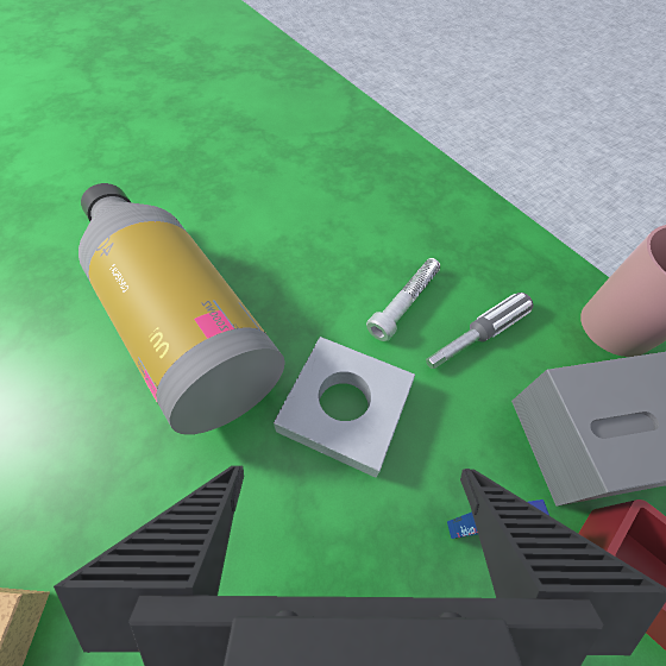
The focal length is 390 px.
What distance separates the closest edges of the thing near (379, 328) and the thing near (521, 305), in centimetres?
2.6 centimetres

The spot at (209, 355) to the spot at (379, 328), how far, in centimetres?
11.1 centimetres

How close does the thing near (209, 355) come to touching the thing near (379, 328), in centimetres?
6.4 centimetres

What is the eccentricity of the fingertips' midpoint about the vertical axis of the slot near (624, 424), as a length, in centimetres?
13.8 centimetres

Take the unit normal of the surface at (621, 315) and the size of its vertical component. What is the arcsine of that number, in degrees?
2 deg

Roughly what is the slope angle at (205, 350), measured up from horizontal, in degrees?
1 deg

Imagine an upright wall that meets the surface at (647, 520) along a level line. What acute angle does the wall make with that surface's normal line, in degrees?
89 deg

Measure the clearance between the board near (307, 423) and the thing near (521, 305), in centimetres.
1.6 centimetres

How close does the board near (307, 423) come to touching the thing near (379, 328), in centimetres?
2.1 centimetres

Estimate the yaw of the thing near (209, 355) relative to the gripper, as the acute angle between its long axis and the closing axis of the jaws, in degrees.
52 deg

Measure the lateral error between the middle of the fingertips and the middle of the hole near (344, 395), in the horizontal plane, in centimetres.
5.6 centimetres

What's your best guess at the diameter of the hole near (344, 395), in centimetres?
3.0 centimetres

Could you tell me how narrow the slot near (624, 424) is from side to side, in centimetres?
0.9 centimetres

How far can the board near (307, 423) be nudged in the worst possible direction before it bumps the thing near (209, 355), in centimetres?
0.9 centimetres

